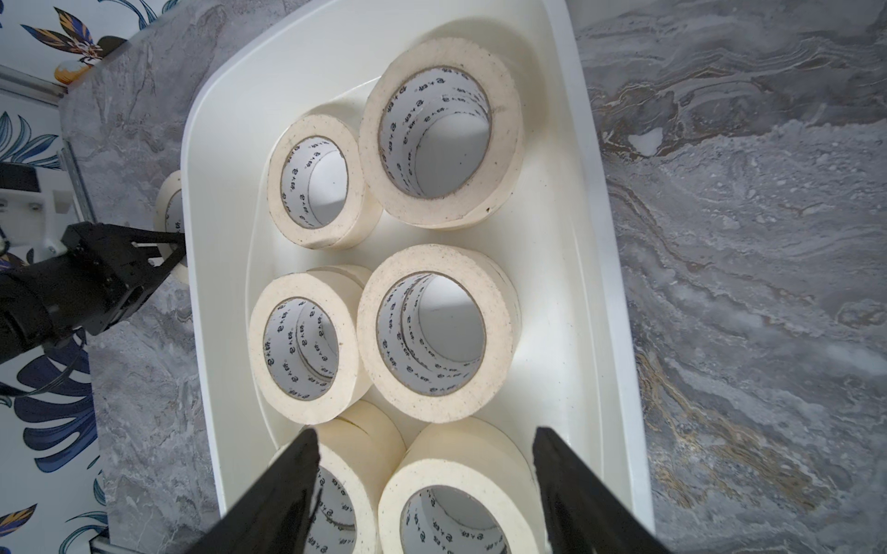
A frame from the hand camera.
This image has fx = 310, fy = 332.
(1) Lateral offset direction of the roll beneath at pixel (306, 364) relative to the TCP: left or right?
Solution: left
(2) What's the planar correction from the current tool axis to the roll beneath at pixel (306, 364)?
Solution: left 123 mm / down 126 mm
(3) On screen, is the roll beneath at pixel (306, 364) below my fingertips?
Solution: no
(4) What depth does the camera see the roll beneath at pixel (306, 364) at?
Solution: 307 mm
